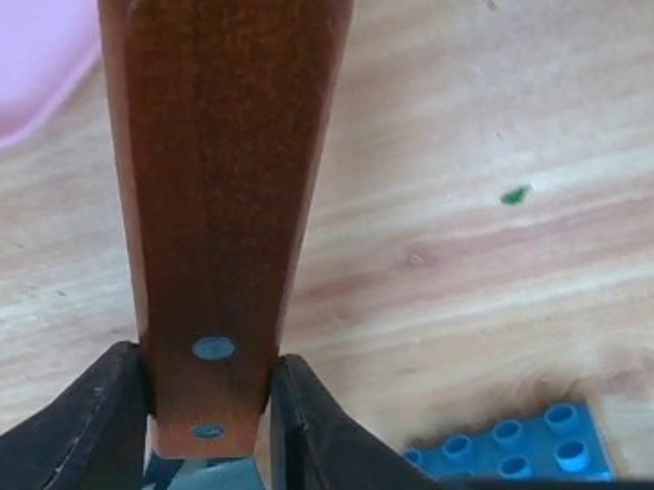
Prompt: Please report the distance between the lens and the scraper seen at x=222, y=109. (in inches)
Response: 3.2 in.

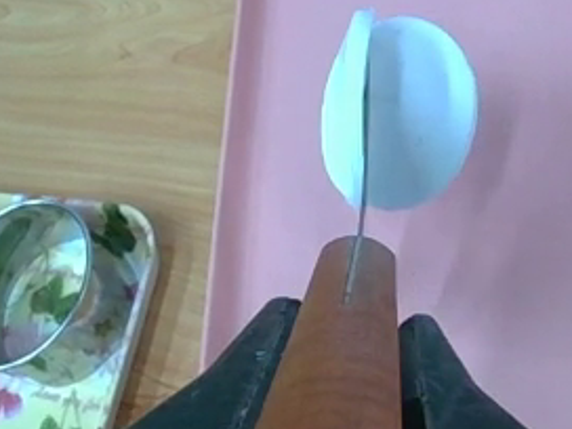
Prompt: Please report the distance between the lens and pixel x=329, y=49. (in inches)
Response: 15.3 in.

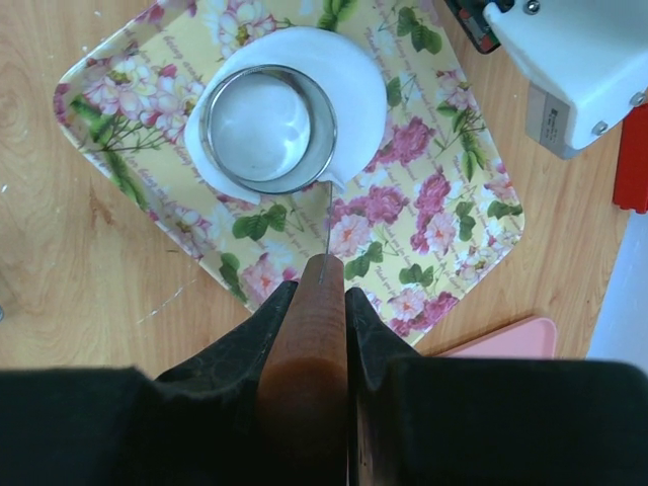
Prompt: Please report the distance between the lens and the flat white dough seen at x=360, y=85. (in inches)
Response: 10.6 in.

